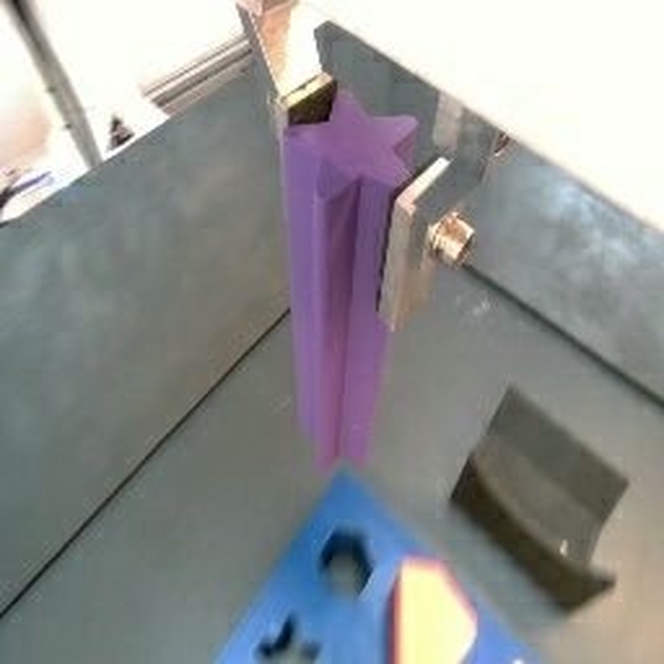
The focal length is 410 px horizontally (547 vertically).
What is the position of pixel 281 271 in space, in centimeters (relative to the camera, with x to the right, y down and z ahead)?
(-5.3, -6.0, 50.5)

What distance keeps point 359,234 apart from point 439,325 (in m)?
0.386

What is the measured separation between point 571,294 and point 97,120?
0.595 m

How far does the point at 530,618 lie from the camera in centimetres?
34.7

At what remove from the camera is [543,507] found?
38.7 cm

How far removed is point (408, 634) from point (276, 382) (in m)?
0.258

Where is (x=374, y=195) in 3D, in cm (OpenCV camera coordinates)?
(1.6, -3.3, 13.0)

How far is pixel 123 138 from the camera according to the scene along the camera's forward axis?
1.685 ft

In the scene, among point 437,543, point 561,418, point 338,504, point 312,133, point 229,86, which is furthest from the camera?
point 229,86

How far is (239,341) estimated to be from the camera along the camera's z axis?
47.6cm

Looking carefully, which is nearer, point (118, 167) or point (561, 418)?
point (118, 167)

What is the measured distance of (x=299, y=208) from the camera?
0.478 feet

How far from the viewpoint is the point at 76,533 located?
384mm

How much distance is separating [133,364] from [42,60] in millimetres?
270

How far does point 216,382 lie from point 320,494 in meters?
0.153

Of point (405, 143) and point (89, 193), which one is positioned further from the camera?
point (89, 193)

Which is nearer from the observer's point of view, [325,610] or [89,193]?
[325,610]

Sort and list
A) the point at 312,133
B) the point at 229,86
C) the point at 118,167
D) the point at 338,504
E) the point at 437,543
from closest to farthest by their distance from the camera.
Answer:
the point at 312,133 → the point at 338,504 → the point at 437,543 → the point at 118,167 → the point at 229,86

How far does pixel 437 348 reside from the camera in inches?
19.18

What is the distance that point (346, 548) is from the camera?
362 millimetres

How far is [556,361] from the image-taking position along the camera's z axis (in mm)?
476

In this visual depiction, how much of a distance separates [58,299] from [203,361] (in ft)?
0.476

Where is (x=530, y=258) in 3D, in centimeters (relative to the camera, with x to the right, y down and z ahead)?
(25.7, -7.2, 50.2)
